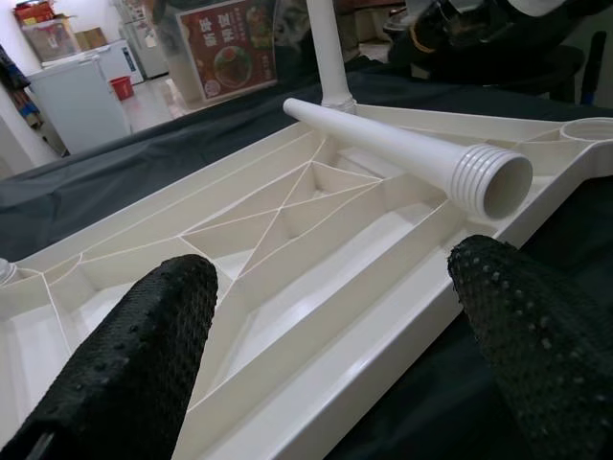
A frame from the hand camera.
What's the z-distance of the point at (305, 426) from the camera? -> 0.153 meters.
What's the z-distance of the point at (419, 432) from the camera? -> 0.172 meters.
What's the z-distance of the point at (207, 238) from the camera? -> 0.294 meters.
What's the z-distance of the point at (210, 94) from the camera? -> 0.816 meters.
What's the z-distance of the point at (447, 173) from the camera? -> 0.226 meters.
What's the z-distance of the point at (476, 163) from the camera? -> 0.208 meters.
